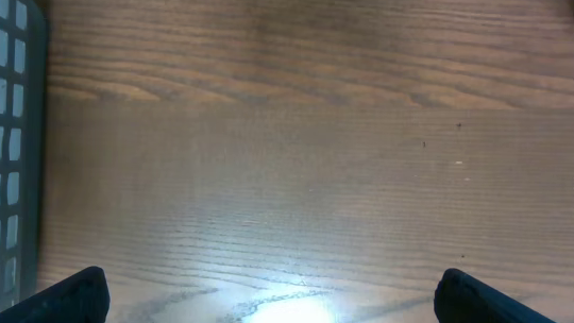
the depth at point [10, 223]?
(A) 13cm
(B) 27cm
(B)

the depth at point [442, 119]?
(A) 11cm
(B) 34cm
(C) 6cm
(D) 19cm
(B)

the depth at point [93, 219]?
(A) 67cm
(B) 135cm
(C) 273cm
(D) 33cm
(D)

the depth at point [293, 266]?
(A) 19cm
(B) 109cm
(C) 34cm
(D) 61cm
(C)

the depth at point [533, 227]?
(A) 356cm
(B) 163cm
(C) 75cm
(D) 34cm
(D)

the depth at point [486, 45]?
(A) 70cm
(B) 34cm
(B)

How far away does point [262, 125] sit from the point where this was shot?
(A) 22cm
(B) 33cm
(B)

Estimate the true distance between point [293, 266] and point [262, 125].
(A) 38cm
(B) 23cm
(C) 9cm
(D) 14cm
(D)

